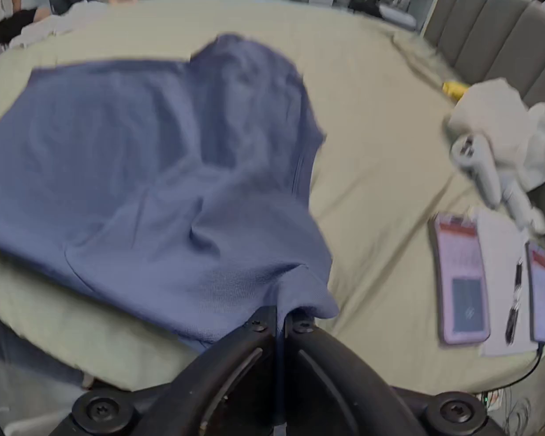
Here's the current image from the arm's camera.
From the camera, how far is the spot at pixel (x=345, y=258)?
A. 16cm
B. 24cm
B
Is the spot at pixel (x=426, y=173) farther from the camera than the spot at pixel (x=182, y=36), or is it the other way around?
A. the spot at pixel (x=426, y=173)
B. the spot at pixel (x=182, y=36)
B
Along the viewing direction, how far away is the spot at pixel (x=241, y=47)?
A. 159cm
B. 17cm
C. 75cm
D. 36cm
D
